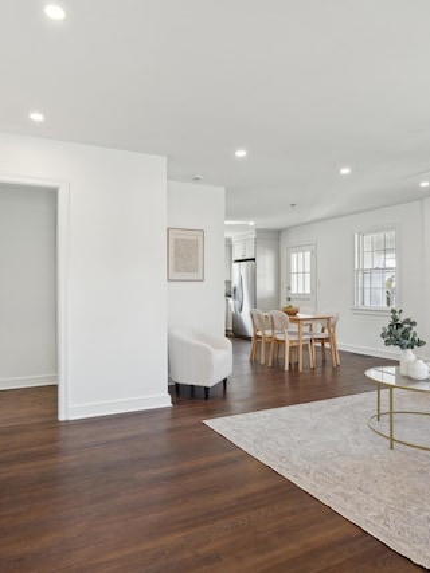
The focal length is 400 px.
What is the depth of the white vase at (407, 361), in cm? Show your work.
Edges: (408, 348), (405, 376)
True size: about 23.0 cm
Size in pixels = sqrt((408 - 405)^2 + (376 - 348)^2) = 28 px
Depth = focal length * true size / size in pixels = 400 * 23.0 / 28 = 328.6 cm
